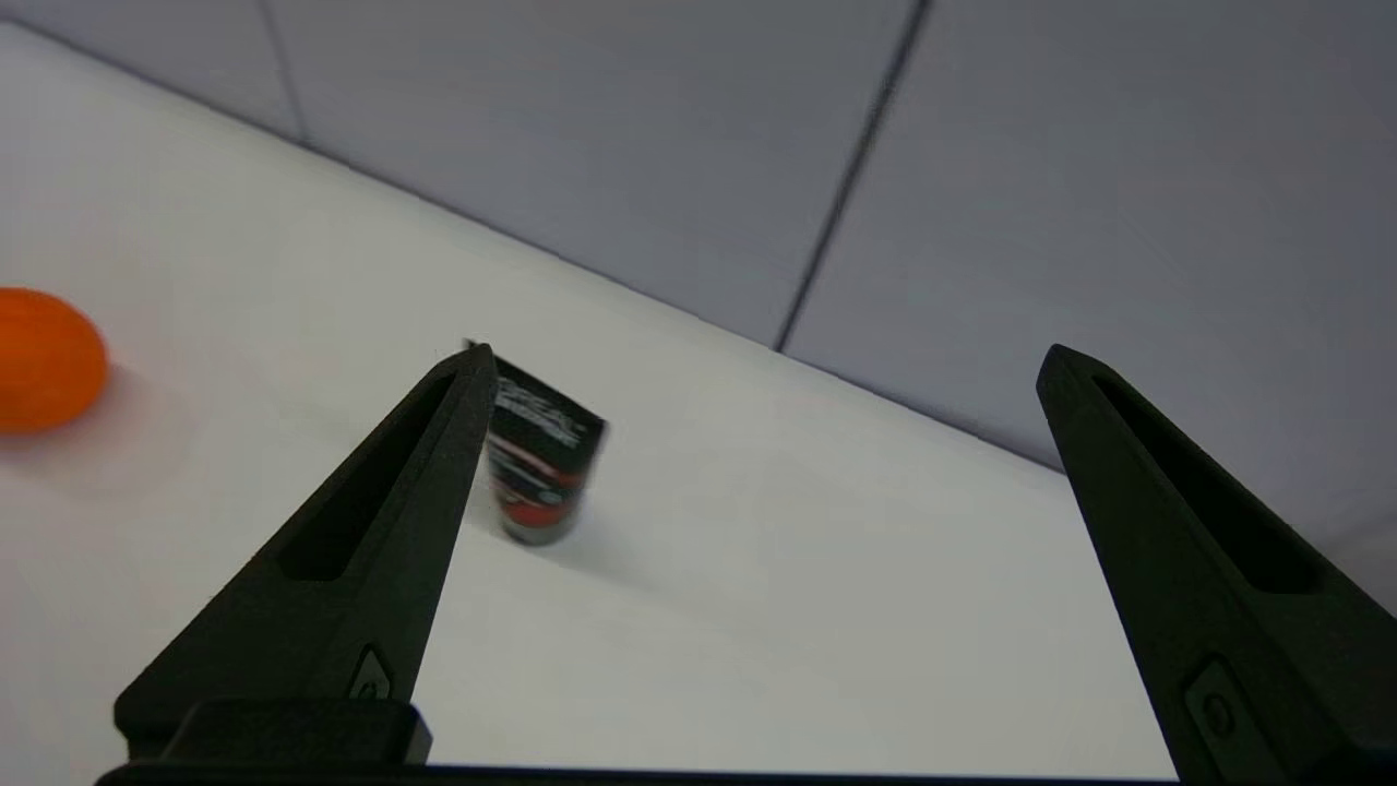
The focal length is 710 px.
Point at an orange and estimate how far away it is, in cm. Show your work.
Position in the image: (50, 342)
Opposite edges: (54, 296), (54, 426)
Apparent size = 426 - 296 = 130 px
True size ≈ 6.7 cm
Depth = focal length · true size / apparent size = 710 · 6.7 / 130 = 36.6 cm
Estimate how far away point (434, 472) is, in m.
0.10
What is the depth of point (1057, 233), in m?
0.37
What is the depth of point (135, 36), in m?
0.53
